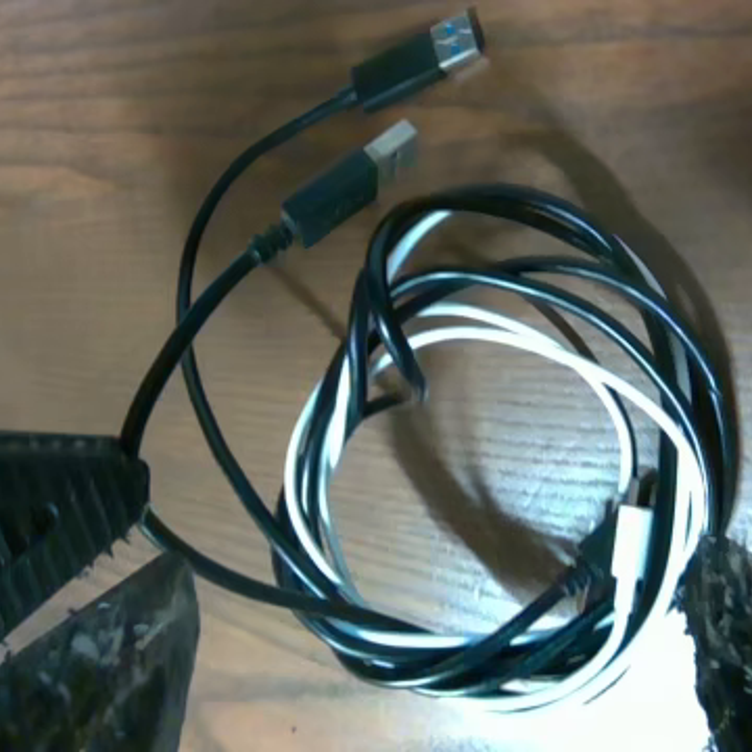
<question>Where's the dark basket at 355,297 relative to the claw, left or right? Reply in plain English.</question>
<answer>I don't see a dark basket.</answer>
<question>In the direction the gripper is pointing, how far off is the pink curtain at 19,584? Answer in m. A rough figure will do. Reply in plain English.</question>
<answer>I can't find the pink curtain in this picture.</answer>
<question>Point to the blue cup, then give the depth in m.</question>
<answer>I don't see any blue cup in this image.</answer>
